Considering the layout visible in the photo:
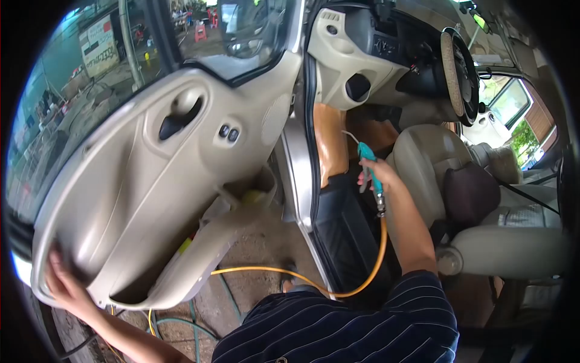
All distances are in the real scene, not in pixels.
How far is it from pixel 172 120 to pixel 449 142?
3.303ft

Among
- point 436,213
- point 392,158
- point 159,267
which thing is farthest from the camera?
point 392,158

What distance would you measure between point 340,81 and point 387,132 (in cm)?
69.2

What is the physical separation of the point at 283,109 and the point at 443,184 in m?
0.625

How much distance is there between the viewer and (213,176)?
442 mm

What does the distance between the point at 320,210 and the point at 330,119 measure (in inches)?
18.27

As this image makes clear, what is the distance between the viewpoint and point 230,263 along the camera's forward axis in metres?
1.268

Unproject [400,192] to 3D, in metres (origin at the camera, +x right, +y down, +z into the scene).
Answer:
(0.247, 0.003, 0.371)

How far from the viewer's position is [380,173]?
0.419m

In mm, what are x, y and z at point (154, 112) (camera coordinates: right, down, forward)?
(-219, -126, 217)

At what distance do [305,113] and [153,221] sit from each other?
2.170 ft

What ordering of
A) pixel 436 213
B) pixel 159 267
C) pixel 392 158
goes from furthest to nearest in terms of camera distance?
pixel 392 158 > pixel 436 213 > pixel 159 267

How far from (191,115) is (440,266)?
774 millimetres

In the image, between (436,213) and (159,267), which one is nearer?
(159,267)

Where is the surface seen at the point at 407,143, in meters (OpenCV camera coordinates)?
(0.375, -0.156, 0.504)

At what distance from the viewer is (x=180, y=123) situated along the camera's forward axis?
0.278 metres

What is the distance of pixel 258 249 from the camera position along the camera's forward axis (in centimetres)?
132.7

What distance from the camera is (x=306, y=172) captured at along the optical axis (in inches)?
33.22

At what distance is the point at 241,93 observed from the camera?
437 mm

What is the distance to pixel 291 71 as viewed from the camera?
20.45 inches

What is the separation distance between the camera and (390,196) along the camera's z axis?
406 mm
